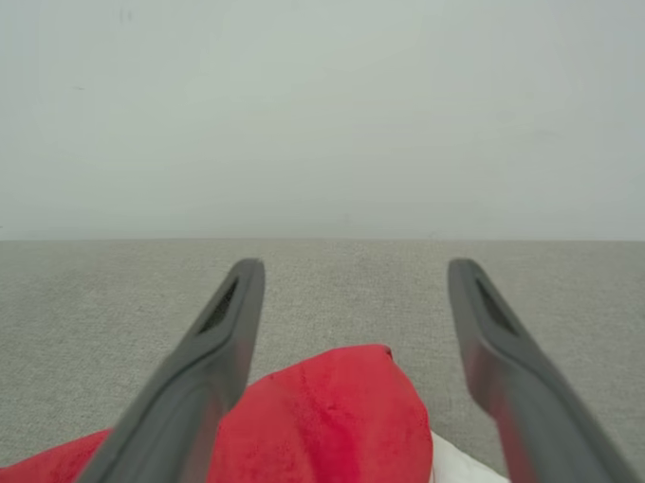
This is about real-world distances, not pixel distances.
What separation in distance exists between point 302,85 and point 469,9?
23.1 centimetres

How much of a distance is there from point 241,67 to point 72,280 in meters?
0.346

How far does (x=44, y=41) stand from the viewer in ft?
2.200

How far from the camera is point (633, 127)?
572 millimetres

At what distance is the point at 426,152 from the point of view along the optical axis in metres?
0.642

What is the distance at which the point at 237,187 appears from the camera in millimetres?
728

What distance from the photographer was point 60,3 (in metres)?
0.641

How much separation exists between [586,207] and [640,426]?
437 mm

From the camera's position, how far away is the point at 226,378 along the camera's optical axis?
8.5cm

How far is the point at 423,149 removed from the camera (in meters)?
0.640

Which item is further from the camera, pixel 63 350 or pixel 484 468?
pixel 63 350

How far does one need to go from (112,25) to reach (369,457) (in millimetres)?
655

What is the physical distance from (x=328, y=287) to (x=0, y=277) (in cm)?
37.7

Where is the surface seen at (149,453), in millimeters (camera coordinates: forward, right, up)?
(66, -24, -30)

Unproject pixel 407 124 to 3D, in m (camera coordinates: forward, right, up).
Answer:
(0.629, 0.116, 0.161)

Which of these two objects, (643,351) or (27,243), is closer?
(643,351)

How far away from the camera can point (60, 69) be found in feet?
2.259

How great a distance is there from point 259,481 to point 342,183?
20.01 inches

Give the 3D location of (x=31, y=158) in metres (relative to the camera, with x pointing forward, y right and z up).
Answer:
(0.777, -0.476, 0.137)

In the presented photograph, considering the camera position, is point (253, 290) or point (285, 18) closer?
point (253, 290)

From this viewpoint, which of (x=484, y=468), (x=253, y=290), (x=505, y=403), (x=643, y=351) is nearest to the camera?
(x=505, y=403)

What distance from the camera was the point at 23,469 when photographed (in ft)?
0.815

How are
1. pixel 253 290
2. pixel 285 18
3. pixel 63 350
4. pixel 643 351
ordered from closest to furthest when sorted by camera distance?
pixel 253 290 → pixel 643 351 → pixel 63 350 → pixel 285 18
